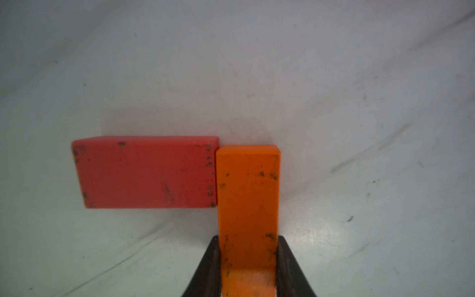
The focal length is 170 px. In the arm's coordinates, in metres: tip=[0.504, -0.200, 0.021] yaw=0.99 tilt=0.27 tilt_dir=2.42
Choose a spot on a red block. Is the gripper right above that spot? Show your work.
Red block: pixel (146, 172)
Where the gripper would land: (245, 243)
Gap right in the picture ≈ -0.044 m
Gap up in the picture ≈ 0.044 m
Picture right, in the arm's axes = (cos(yaw), sin(yaw)) = (cos(0.99), sin(0.99)) = (0.549, 0.836)
Picture up, in the arm's axes = (-sin(yaw), cos(yaw)) = (-0.836, 0.549)
Move = gap right * picture right + gap up * picture up = -0.044 * (0.549, 0.836) + 0.044 * (-0.836, 0.549) = (-0.061, -0.013) m
New position = tip + move = (0.504, -0.200) + (-0.061, -0.013) = (0.443, -0.213) m
Distance to move = sqrt((-0.061)^2 + (-0.013)^2) = 0.062 m
Lined up (within 0.02 m)? 0.062 >= 0.02, so no
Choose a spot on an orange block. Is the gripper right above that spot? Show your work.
Orange block: pixel (247, 190)
Where the gripper would land: (245, 243)
Gap right in the picture ≈ 0.000 m
Gap up in the picture ≈ 0.038 m
Picture right, in the arm's axes = (cos(yaw), sin(yaw)) = (cos(0.99), sin(0.99)) = (0.549, 0.836)
Picture up, in the arm's axes = (-sin(yaw), cos(yaw)) = (-0.836, 0.549)
Move = gap right * picture right + gap up * picture up = 0.000 * (0.549, 0.836) + 0.038 * (-0.836, 0.549) = (-0.032, 0.021) m
New position = tip + move = (0.504, -0.200) + (-0.032, 0.021) = (0.472, -0.179) m
Distance to move = sqrt((-0.032)^2 + 0.021^2) = 0.038 m
Lined up (within 0.02 m)? 0.038 >= 0.02, so no
